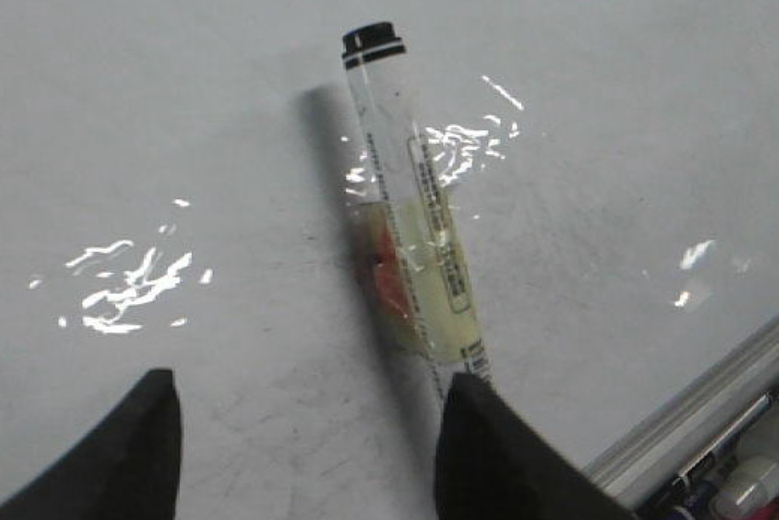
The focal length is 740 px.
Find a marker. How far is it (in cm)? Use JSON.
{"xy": [429, 286], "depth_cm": 18.3}
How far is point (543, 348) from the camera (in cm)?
23.4
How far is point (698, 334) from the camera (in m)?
0.278
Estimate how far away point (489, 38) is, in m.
0.233
